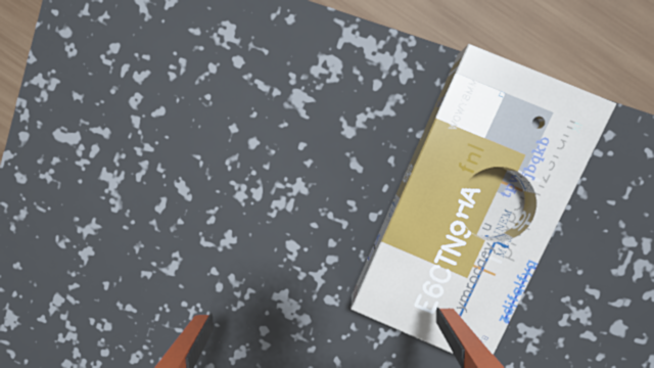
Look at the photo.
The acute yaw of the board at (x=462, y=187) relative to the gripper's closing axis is 66°.
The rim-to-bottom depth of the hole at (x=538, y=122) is 0.4 centimetres.
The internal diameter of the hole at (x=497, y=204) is 2.9 centimetres.
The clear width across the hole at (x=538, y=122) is 0.5 centimetres.
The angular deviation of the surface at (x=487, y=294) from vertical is 90°.
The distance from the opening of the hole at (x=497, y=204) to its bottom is 1.0 centimetres.
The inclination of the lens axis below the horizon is 84°.
